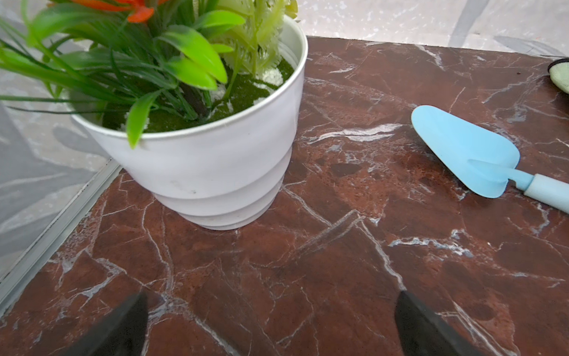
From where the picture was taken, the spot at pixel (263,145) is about 123 mm away.
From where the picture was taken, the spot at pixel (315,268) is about 182 mm away.
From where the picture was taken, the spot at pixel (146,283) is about 176 mm away.
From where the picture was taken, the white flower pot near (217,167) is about 117 mm away.
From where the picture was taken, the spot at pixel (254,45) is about 148 mm away.
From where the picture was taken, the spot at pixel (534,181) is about 202 mm away.
